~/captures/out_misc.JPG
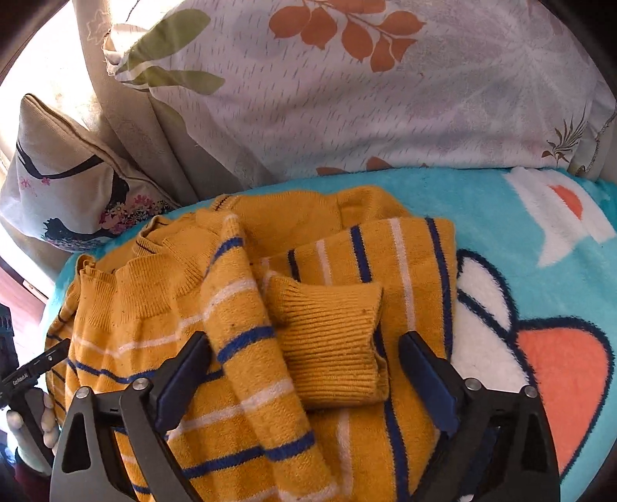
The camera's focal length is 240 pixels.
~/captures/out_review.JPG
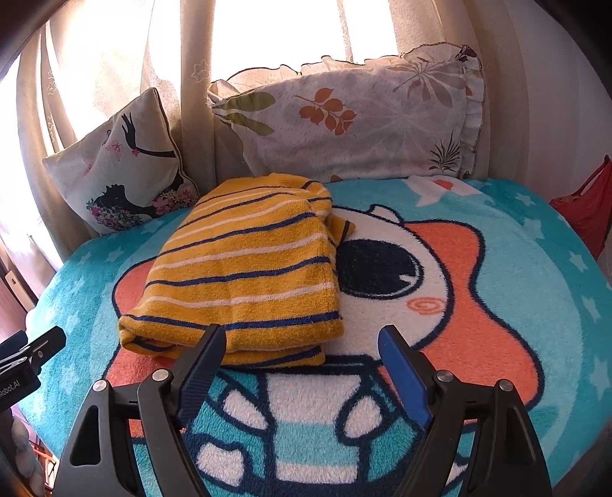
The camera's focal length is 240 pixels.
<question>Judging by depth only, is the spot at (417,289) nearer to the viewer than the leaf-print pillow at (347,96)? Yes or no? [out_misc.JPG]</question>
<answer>Yes</answer>
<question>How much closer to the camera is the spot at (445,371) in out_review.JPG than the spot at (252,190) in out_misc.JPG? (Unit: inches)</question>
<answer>6 in</answer>
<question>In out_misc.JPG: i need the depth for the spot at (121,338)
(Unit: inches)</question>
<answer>5 in</answer>
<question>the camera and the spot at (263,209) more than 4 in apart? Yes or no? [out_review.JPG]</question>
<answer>Yes</answer>
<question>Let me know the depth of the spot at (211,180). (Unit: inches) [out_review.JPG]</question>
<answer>18 in</answer>
